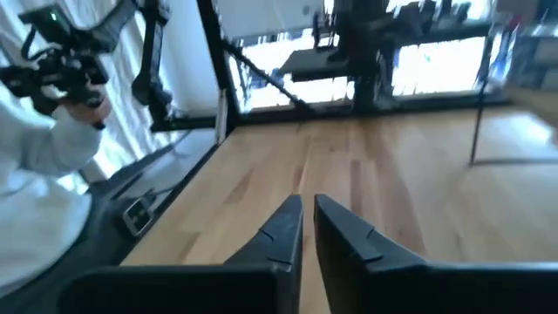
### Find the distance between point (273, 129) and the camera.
~74.9 centimeters

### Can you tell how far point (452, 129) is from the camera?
~58.7 centimeters

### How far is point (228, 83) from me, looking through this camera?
~75.0 centimeters

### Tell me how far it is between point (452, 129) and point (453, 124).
~3.2 centimeters

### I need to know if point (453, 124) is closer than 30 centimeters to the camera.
no

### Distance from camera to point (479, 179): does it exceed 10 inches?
yes

